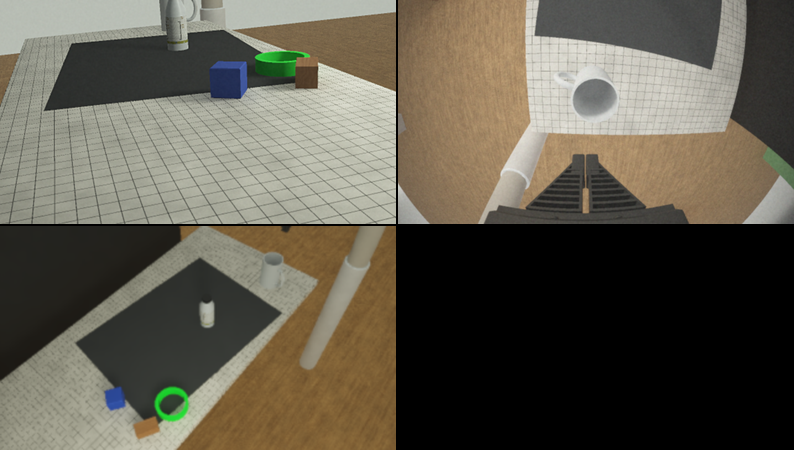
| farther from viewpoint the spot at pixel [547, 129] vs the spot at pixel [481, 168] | The spot at pixel [481, 168]. |
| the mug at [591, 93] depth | 34.3 cm. |
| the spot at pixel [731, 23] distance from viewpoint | 28.9 cm. |
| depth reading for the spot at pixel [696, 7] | 27.7 cm. |
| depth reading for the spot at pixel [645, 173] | 143.7 cm. |
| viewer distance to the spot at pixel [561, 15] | 28.0 cm. |
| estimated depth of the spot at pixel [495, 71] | 100.8 cm. |
